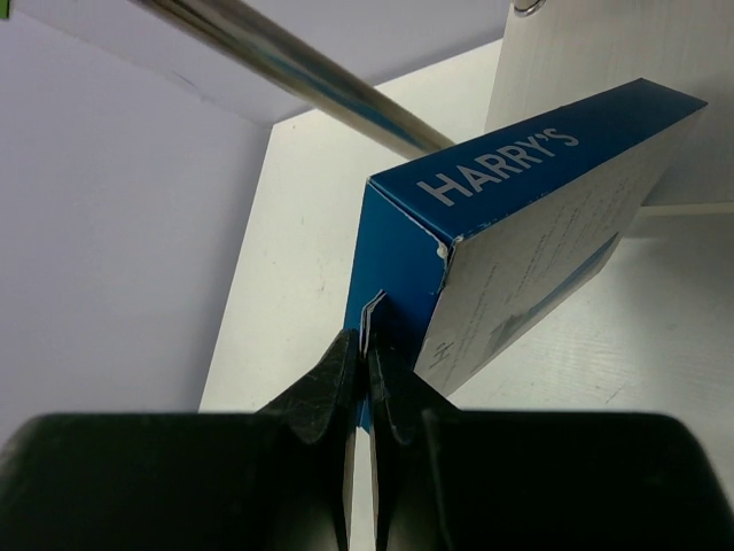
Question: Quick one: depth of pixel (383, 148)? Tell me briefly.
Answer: It's about 56.0 cm away.

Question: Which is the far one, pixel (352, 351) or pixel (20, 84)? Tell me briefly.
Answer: Pixel (20, 84), it's more distant.

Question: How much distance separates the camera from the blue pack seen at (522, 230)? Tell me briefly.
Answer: The camera is 13.1 cm from the blue pack seen at (522, 230).

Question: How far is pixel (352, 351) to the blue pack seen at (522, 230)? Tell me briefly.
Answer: About 6.1 cm.

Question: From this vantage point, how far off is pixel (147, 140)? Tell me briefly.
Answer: The depth is 74.9 cm.

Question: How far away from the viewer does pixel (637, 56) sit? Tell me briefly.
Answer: Looks like 27.8 cm.

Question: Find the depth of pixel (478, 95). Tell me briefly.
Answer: 46.0 cm or so.

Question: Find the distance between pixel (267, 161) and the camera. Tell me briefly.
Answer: Estimated at 82.0 cm.

